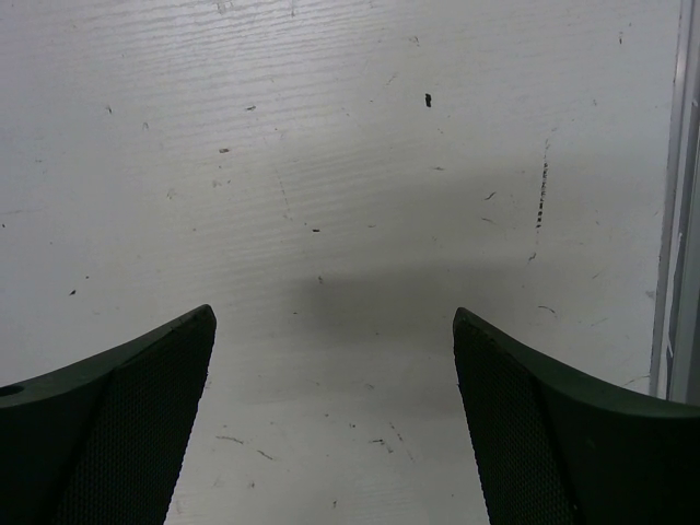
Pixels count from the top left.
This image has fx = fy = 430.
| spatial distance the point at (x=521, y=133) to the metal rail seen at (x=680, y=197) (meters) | 0.080 |
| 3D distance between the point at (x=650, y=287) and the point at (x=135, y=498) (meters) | 0.227 |
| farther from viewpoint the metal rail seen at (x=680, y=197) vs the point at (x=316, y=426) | point at (x=316, y=426) |
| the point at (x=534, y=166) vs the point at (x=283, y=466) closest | point at (x=534, y=166) |
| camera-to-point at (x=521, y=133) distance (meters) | 0.182 |
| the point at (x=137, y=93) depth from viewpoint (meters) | 0.182 |
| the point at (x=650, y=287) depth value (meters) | 0.205 |
